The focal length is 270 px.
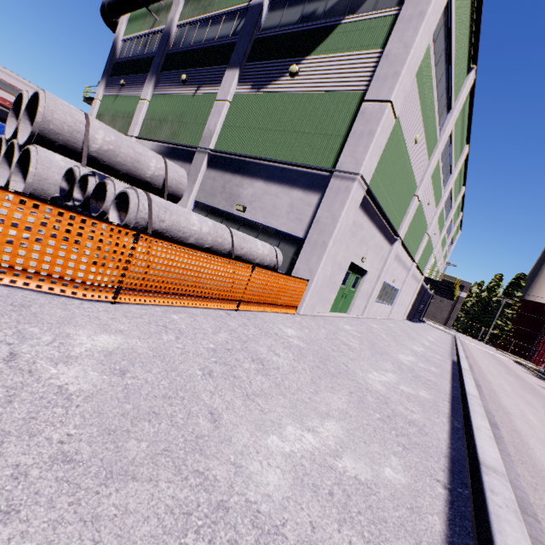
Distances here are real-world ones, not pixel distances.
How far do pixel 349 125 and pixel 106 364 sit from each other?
10214 millimetres

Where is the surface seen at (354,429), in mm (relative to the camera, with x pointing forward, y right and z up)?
(4223, 1273, -2435)

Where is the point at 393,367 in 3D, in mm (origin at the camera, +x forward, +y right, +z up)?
(8875, 3952, -3092)

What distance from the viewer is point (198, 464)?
2.51 metres

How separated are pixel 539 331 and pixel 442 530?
73.5m

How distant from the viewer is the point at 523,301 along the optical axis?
59.5 m

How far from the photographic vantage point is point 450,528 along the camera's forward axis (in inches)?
119

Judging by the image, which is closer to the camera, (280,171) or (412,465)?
(412,465)

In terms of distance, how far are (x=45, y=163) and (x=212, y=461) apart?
32.0ft

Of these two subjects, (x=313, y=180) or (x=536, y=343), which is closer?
(x=313, y=180)

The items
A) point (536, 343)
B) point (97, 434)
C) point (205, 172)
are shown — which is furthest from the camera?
point (536, 343)

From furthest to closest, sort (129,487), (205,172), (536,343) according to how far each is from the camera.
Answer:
(536,343) > (205,172) > (129,487)

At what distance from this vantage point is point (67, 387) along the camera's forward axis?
2586 millimetres

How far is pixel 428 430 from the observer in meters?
5.29

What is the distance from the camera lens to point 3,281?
354 cm

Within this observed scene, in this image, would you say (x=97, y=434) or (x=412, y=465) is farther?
(x=412, y=465)

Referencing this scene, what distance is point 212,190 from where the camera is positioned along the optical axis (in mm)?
13180

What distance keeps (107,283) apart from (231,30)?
16588 millimetres

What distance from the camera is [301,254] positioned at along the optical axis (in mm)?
9734

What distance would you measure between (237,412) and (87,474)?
167 centimetres

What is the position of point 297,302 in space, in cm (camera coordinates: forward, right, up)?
(904, 83, -100)

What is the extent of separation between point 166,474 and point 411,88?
13.0 m

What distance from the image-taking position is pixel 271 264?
937cm
